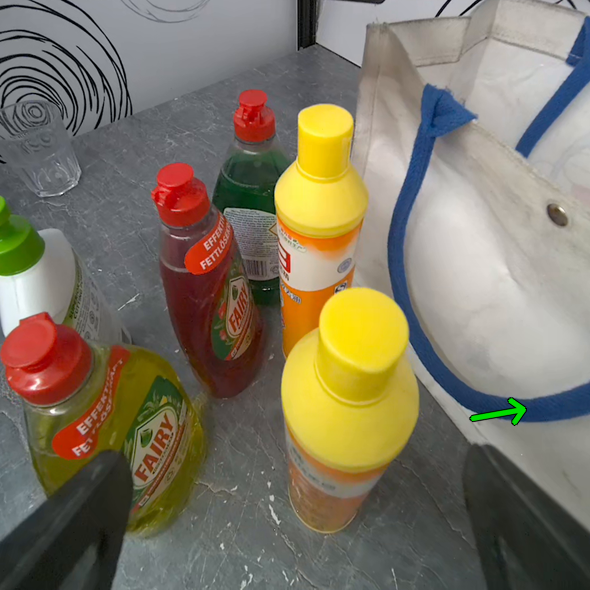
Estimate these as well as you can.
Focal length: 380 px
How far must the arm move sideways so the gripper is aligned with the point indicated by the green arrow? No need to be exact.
13 cm right.
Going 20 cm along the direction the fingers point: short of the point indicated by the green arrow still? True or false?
false
